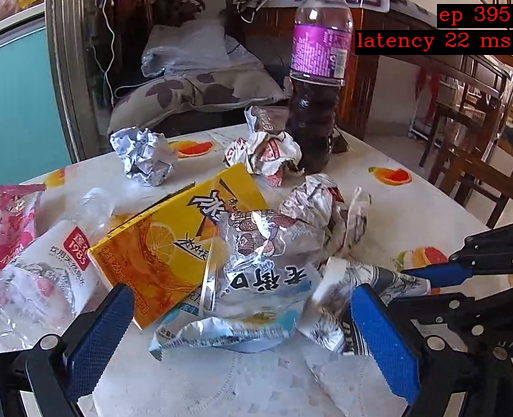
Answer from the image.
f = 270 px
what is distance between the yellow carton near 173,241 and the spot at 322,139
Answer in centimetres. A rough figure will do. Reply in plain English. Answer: Measured point to point, the yellow carton near 173,241 and the spot at 322,139 are 22 cm apart.
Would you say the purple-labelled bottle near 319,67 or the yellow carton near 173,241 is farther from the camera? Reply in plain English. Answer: Of the purple-labelled bottle near 319,67 and the yellow carton near 173,241, the more distant from the viewpoint is the purple-labelled bottle.
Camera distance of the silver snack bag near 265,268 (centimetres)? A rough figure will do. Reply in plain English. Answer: The distance from the camera to the silver snack bag near 265,268 is 14 cm.
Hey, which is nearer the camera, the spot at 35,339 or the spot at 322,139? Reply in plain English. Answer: Looking at the spot at 35,339 and the spot at 322,139, the camera sits closer to the spot at 35,339.
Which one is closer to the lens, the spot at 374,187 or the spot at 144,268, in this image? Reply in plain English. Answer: Looking at the spot at 374,187 and the spot at 144,268, what sits nearer the lens is the spot at 144,268.
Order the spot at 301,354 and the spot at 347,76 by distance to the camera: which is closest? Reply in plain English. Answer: Between the spot at 301,354 and the spot at 347,76, the one closer to the camera is the spot at 301,354.
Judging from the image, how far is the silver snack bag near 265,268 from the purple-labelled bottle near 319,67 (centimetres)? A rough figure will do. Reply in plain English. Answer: The direct distance between the silver snack bag near 265,268 and the purple-labelled bottle near 319,67 works out to 22 cm.
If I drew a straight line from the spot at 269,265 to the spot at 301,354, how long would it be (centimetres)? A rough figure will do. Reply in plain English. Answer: Straight-line distance, the spot at 269,265 to the spot at 301,354: 7 cm.
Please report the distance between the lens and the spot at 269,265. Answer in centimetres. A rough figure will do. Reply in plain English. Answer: The z-distance from the camera to the spot at 269,265 is 14 cm.
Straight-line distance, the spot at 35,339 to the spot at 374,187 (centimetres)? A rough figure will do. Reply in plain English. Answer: The segment joining the spot at 35,339 and the spot at 374,187 has a length of 39 cm.
